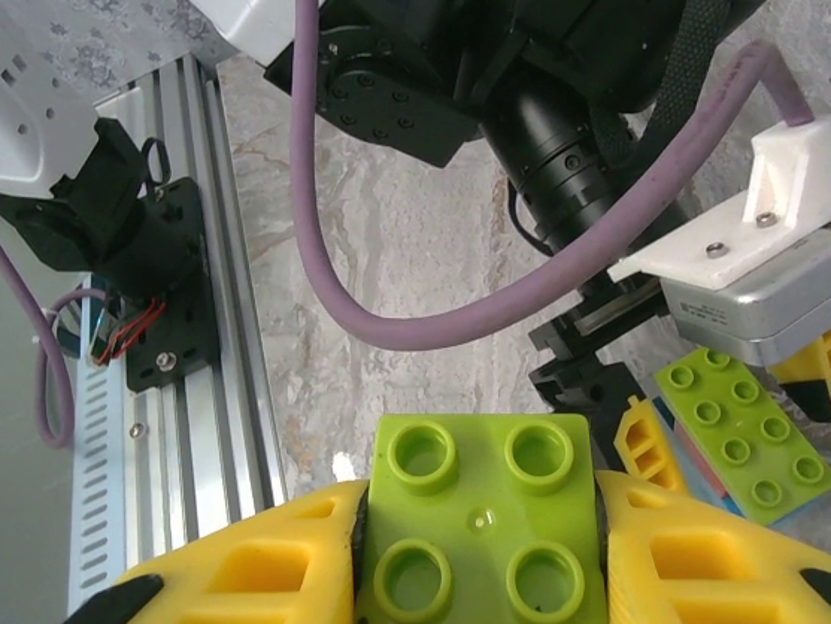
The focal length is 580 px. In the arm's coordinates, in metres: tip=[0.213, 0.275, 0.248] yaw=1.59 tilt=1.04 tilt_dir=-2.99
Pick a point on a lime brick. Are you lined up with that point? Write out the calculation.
Lime brick: pixel (478, 518)
Spot straight below the gripper: (478, 507)
Error right in the picture ≈ 0.003 m
Error up in the picture ≈ -0.004 m
Picture right, in the arm's axes = (cos(yaw), sin(yaw)) = (cos(1.59), sin(1.59)) = (-0.019, 1.000)
Picture up, in the arm's axes = (-sin(yaw), cos(yaw)) = (-1.000, -0.019)
Move = error right × picture right + error up × picture up = 0.003 × (-0.019, 1.000) + (-0.004) × (-1.000, -0.019) = (0.004, 0.003) m
Target = tip + move = (0.213, 0.275) + (0.004, 0.003) = (0.217, 0.278) m
Distance to move = √(0.004² + 0.003²) = 0.005 m
Lined up (within 0.02 m)? 0.005 < 0.02, so yes
